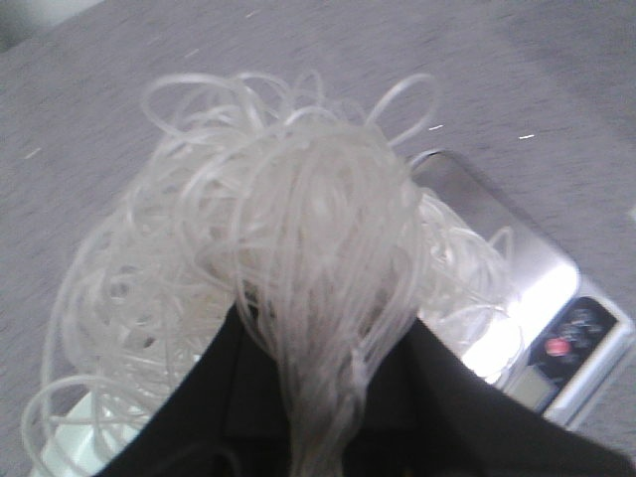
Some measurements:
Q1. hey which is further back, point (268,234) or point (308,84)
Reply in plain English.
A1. Looks like point (308,84).

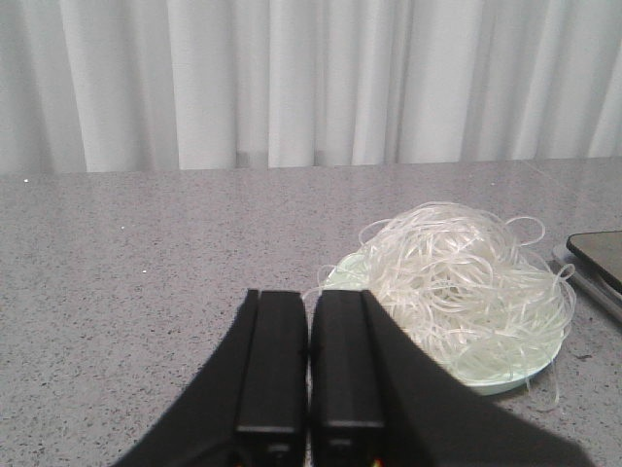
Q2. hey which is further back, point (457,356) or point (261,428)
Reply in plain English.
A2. Looks like point (457,356).

